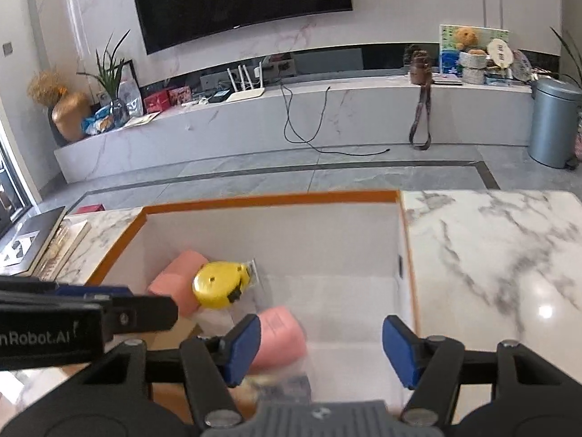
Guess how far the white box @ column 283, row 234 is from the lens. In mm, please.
357 mm
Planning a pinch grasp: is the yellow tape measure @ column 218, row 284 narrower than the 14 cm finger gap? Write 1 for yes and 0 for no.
1
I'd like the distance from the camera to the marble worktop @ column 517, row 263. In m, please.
0.369 m
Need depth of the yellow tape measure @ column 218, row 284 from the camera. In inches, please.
12.3 in
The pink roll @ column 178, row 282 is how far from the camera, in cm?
34.3 cm
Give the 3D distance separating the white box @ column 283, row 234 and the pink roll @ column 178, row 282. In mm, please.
128 mm
